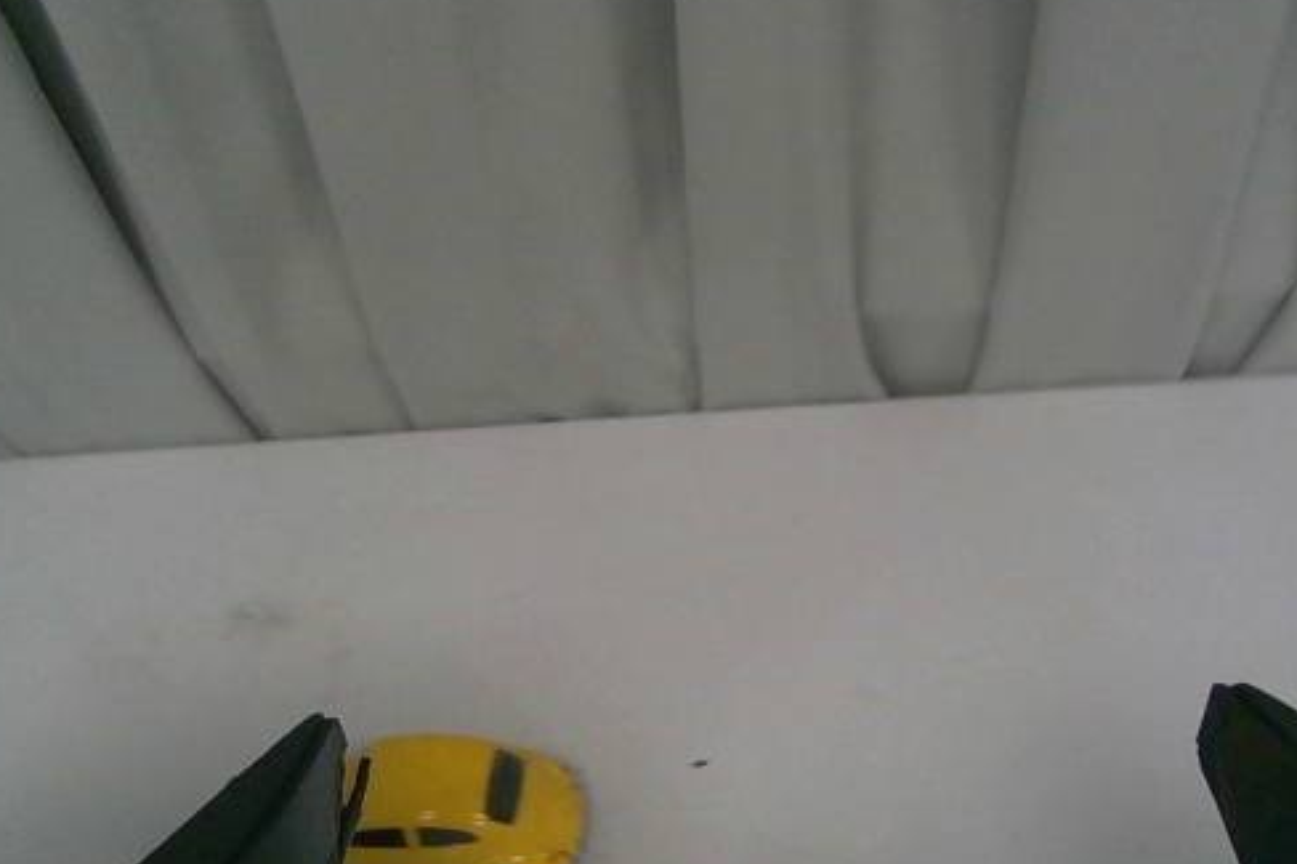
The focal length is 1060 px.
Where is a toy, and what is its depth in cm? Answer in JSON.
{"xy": [463, 814], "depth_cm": 31.5}
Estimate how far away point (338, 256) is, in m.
0.454
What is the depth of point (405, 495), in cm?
51.8
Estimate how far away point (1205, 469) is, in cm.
46.1
